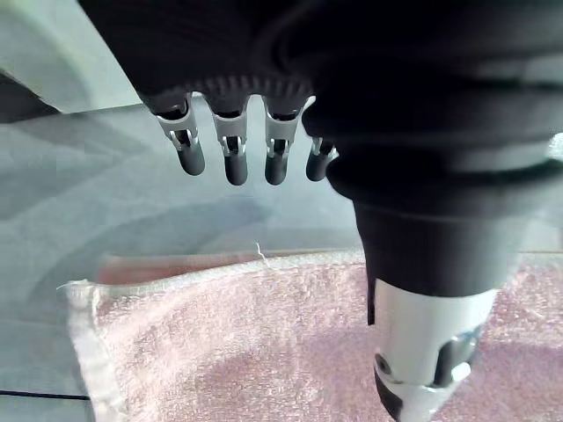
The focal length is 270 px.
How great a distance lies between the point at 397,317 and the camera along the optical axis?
6.4cm

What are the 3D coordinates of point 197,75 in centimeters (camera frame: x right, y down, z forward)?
(-2.2, -3.5, 6.4)

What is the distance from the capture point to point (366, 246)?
0.217 feet

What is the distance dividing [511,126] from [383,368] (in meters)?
0.066

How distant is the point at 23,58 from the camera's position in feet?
0.474

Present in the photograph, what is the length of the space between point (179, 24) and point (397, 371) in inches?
3.70

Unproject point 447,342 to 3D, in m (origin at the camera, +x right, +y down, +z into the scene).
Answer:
(0.037, 0.028, 0.061)

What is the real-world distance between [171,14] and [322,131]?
0.116 ft

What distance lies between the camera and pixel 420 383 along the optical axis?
6.9 centimetres

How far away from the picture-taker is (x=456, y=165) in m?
0.046

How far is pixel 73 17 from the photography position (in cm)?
12.3

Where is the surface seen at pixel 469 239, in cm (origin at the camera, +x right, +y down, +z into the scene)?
(3.5, 0.4, 5.0)

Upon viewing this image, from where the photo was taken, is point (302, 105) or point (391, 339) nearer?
point (391, 339)

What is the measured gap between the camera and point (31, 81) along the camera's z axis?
16.7cm

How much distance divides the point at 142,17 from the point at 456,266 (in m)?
0.077

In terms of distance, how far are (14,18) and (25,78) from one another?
59 mm

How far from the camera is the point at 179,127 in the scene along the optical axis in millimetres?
142

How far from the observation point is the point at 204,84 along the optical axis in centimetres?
6.8

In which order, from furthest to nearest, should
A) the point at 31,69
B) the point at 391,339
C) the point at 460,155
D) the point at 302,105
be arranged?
the point at 31,69, the point at 302,105, the point at 391,339, the point at 460,155

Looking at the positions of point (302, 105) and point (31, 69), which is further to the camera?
point (31, 69)

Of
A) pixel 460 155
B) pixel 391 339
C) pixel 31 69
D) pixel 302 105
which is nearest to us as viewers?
pixel 460 155

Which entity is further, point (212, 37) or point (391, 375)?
point (391, 375)

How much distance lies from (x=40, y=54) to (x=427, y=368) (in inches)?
8.87
